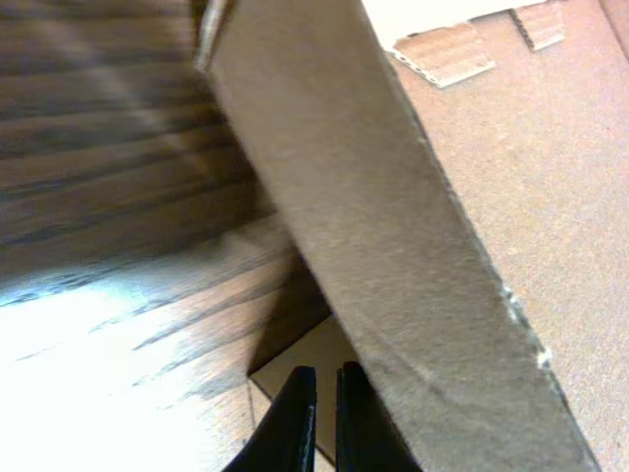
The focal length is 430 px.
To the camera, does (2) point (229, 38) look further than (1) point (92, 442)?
No

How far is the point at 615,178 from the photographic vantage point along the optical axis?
0.142m

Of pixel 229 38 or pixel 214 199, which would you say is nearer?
pixel 229 38

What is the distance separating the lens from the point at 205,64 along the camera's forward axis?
0.245 feet

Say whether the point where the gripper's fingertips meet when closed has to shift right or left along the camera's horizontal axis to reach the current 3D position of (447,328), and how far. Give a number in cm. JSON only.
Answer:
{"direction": "right", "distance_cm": 1.9}

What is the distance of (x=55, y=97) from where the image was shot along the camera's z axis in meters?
0.062

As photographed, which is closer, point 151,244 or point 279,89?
point 279,89

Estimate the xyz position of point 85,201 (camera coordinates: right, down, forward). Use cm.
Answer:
(-3.9, -0.6, 7.3)

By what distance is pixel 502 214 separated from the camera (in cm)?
10.2

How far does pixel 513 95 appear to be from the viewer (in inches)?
4.58

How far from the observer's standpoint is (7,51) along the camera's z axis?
2.19 inches

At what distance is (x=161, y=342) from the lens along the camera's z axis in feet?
0.335

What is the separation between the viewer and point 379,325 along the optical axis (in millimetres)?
68

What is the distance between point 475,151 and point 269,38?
6.2cm

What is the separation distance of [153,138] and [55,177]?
0.017 metres

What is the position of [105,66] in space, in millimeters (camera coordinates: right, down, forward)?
(-32, -26, 65)

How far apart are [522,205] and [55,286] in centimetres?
10.5

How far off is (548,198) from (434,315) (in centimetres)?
7.4

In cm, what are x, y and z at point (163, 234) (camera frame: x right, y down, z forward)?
(-3.1, 0.0, 8.8)

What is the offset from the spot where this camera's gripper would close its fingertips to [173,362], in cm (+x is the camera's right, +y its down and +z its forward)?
(-3.7, -0.2, 1.4)

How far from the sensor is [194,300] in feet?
0.340

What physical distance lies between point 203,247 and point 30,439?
0.053m

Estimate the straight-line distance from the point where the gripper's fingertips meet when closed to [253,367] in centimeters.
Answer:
4.9

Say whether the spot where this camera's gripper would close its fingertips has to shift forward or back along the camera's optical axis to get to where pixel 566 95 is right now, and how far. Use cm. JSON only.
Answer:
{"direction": "forward", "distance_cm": 4.0}
